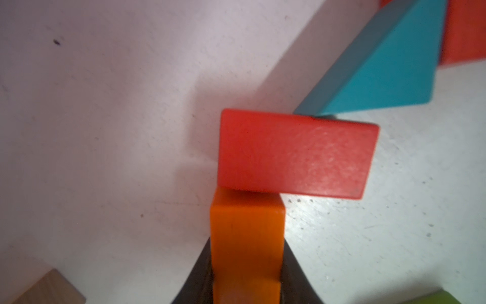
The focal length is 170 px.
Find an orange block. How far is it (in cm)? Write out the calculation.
Location: (247, 244)
Opposite edges: (210, 245), (283, 245)
Size in the image = 283 - 210 = 73 px
Actual size ≈ 3.0 cm
Distance = focal length * actual size / size in the image = 170 * 3.0 / 73 = 7.0 cm
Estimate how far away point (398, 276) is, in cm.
10.6
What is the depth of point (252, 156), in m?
0.063
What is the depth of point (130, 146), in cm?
8.9
